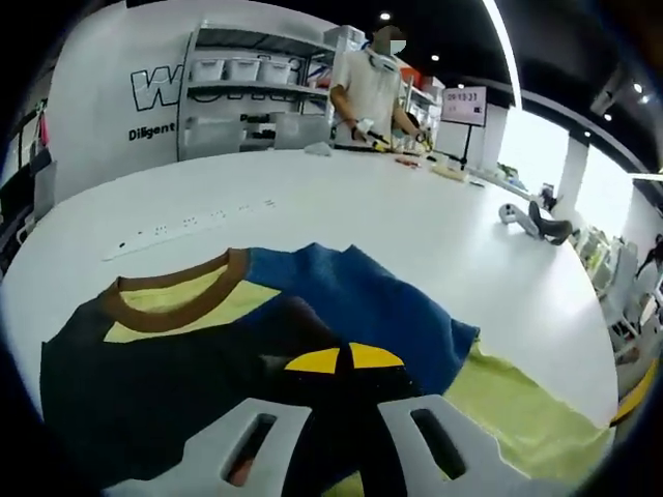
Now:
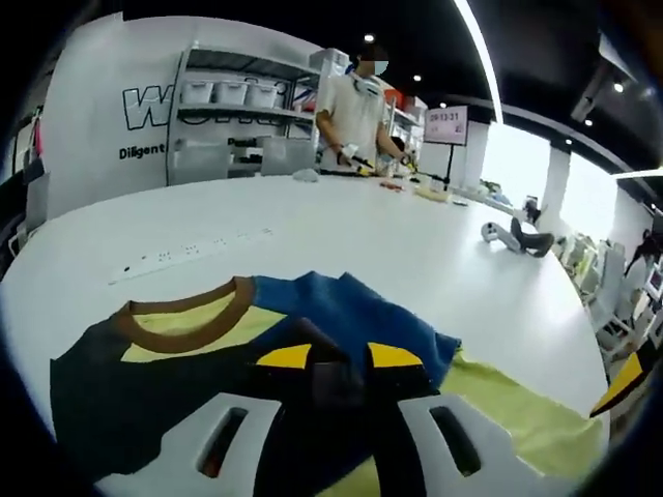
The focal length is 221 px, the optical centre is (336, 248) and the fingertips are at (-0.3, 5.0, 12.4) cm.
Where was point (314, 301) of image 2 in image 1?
[313, 277]
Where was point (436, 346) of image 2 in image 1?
[451, 334]
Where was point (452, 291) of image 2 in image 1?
[465, 274]
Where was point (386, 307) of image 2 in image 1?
[395, 284]
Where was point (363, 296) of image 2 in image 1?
[369, 272]
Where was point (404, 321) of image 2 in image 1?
[414, 302]
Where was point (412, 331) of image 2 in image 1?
[423, 315]
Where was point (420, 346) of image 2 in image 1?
[431, 333]
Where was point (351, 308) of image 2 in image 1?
[355, 284]
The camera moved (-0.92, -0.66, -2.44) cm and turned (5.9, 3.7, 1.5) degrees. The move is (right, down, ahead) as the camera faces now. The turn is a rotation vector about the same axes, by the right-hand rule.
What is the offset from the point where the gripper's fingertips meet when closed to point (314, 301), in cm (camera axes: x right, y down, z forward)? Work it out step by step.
Same point in image 1: (313, 277)
Lens distortion: small
Without the rotation = (313, 277) rotated by (-5.9, -3.7, -1.5) degrees = (299, 302)
Shift in x = 299 - 314 = -15 px
Pixels from centre = 299 - 336 = -37 px
Depth = (focal length × move right - pixels from centre × move ahead) / shift = (221 × (-0.92) - (-37) × (-2.44)) / (-15) = (-203.32 - 90.28) / (-15) = -293.6 / (-15) = 19.6 cm
Right of the camera ≈ -2.0 cm
Down from the camera ≈ 4.9 cm
From the fingertips = (right, down, depth) - fingertips = (-2.0, 4.9, 19.6) - (-0.3, 5.0, 12.4) = (-1.7, -0.1, 7.2) cm
Between the fingers? no
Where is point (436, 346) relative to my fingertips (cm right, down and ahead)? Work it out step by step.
Same point in image 1: (451, 334)
Lens distortion: too large to triangulate
Depth by eye ≈ 14.3 cm
Right of the camera ≈ 7.6 cm
Down from the camera ≈ 7.5 cm
From the fingertips = (right, down, depth) - fingertips = (7.6, 7.5, 14.3) - (-0.3, 5.0, 12.4) = (7.9, 2.5, 1.9) cm
Between the fingers? no
